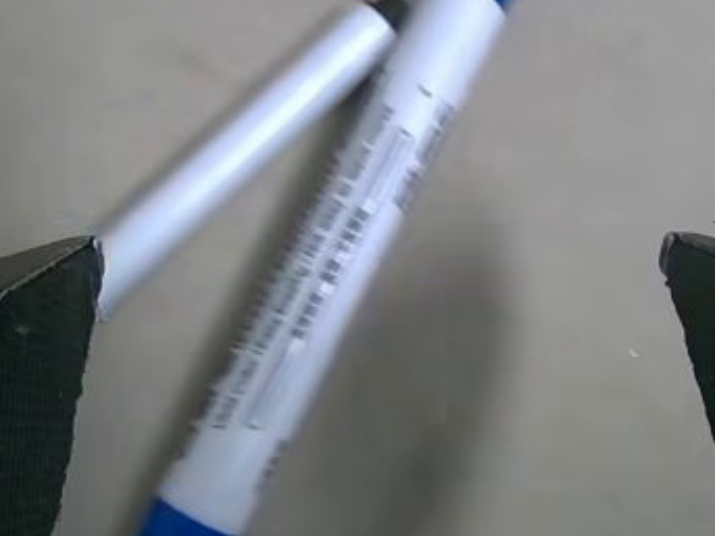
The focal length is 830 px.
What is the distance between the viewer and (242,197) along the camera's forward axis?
13.2cm

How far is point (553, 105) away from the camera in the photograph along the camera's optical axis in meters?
0.14

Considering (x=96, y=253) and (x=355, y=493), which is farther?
(x=355, y=493)

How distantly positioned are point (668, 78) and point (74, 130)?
0.10 m

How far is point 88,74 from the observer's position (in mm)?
132

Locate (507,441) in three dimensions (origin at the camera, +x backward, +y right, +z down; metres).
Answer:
(-0.127, 0.022, 0.026)

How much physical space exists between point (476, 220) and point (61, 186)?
67 mm

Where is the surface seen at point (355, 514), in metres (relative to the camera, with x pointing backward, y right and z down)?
(-0.125, -0.001, 0.036)

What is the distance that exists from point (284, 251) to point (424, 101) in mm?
32

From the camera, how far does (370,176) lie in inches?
4.96

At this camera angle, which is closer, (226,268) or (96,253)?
(96,253)

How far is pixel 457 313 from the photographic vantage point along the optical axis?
131 millimetres

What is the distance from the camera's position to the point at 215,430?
121 millimetres

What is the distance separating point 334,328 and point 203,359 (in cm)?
2.1

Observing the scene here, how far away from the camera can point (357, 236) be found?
0.12 m

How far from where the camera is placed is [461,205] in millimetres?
133

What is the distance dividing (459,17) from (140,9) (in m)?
0.05

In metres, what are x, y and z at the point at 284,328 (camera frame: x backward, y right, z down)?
(-0.123, -0.011, 0.009)

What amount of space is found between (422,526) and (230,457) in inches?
1.20

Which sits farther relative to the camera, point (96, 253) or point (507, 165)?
point (507, 165)

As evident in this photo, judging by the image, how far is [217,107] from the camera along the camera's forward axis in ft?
0.44
